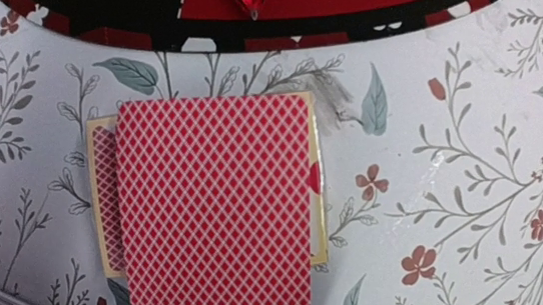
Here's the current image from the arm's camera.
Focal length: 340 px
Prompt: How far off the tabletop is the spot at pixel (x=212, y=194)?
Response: 36 millimetres.

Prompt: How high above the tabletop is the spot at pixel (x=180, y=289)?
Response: 35 millimetres.

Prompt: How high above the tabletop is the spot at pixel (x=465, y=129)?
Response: 0 millimetres.

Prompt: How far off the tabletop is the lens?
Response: 142 millimetres.

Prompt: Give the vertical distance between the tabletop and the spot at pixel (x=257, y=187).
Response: 36 millimetres.

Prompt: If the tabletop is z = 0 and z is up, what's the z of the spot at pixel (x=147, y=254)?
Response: 36 millimetres.

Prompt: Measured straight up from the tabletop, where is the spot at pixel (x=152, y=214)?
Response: 36 millimetres.

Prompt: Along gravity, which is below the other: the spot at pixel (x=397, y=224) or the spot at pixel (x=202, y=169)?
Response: The spot at pixel (x=397, y=224).

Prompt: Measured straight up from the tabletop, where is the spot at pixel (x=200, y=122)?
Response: 36 millimetres.

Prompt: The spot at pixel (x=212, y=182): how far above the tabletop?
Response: 36 millimetres.

